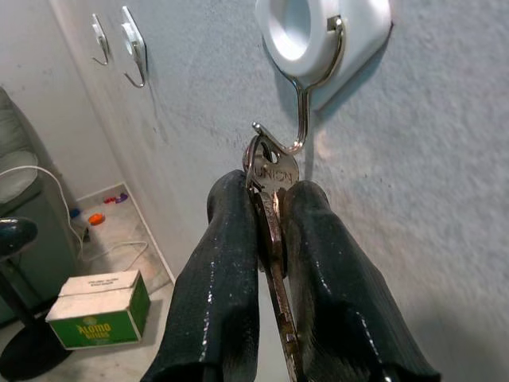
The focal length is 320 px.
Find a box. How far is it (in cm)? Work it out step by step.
Position in the image: (99, 309)
Edges: (94, 275), (102, 345)
Size in pixels = sqrt((102 - 94)**2 + (345 - 275)**2) = 70 px
Actual size ~ 22.3 cm
Depth = focal length * actual size / size in pixels = 320 * 22.3 / 70 = 101.9 cm
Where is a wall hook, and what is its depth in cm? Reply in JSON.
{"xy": [135, 44], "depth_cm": 28.4}
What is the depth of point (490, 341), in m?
0.09
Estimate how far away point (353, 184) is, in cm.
10.9
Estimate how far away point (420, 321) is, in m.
0.11
